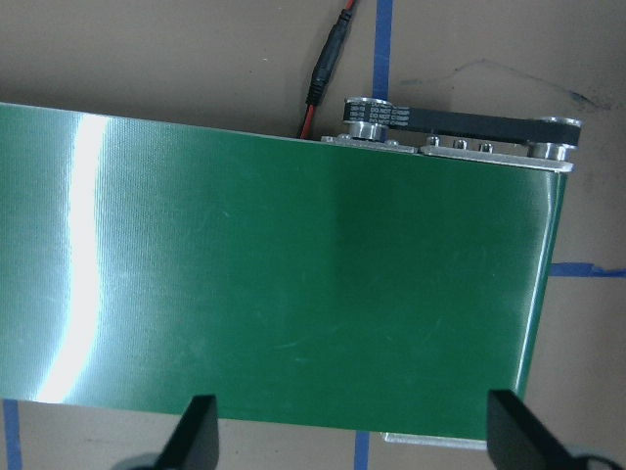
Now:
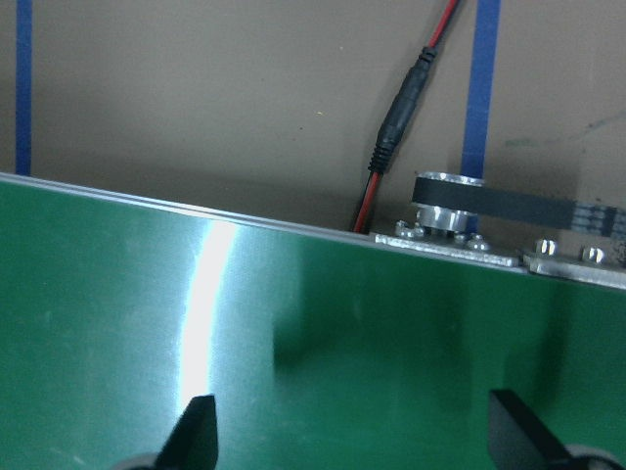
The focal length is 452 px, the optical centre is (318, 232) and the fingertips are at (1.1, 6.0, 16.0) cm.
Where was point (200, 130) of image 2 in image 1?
[165, 73]
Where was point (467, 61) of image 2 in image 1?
[372, 21]
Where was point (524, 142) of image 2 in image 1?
[413, 81]
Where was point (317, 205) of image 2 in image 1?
[267, 131]
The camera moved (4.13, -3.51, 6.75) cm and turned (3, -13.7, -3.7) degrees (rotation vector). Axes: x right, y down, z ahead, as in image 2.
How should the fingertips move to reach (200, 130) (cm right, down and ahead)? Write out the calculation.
Same point in image 1: (165, 73)
Lens distortion: small
With the camera's turn undone = (165, 73) rotated by (-3, 13.7, 3.7) degrees = (289, 100)
Shift in x = 289 − 200 = 89 px
Pixels from centre = 289 − 318 = -29 px
Depth = (focal length × move right − pixels from centre × move ahead) / shift = (452 × 4.13 − (-29) × 6.75) / 89 = (1866.76 − (-195.75)) / 89 = 2062.51 / 89 = 23.2 cm
Right of the camera = (x − centre x) × depth / focal length = (200 − 318) × 23.2 / 452 = -6.1 cm
Down from the camera = (y − centre y) × depth / focal length = (130 − 232) × 23.2 / 452 = -5.2 cm
Offset = (right, down, depth) − fingertips = (-6.1, -5.2, 23.2) − (1.1, 6.0, 16.0) = (-7.2, -11.2, 7.2) cm
Between the fingers? no
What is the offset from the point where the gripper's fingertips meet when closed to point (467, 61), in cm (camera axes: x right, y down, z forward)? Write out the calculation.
Same point in image 1: (372, 21)
Lens distortion: small
With the camera's turn undone = (372, 21) rotated by (-3, 13.7, 3.7) degrees = (498, 45)
Shift in x = 498 − 467 = 31 px
Pixels from centre = 498 − 318 = 180 px
Depth = (focal length × move right − pixels from centre × move ahead) / shift = (452 × 4.13 − 180 × 6.75) / 31 = (1866.76 − 1215) / 31 = 651.76 / 31 = 21.0 cm
Right of the camera = (x − centre x) × depth / focal length = (467 − 318) × 21.0 / 452 = 6.9 cm
Down from the camera = (y − centre y) × depth / focal length = (61 − 232) × 21.0 / 452 = -7.9 cm
Offset = (right, down, depth) − fingertips = (6.9, -7.9, 21.0) − (1.1, 6.0, 16.0) = (5.8, -13.9, 5.0) cm
Between the fingers? no
